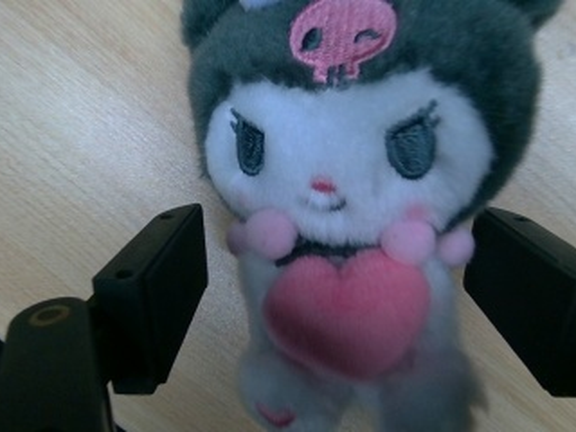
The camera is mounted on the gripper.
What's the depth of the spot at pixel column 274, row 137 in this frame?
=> 0.072 meters
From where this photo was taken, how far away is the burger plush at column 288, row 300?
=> no burger plush in view
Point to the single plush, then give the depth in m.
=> column 341, row 189, 0.071 meters
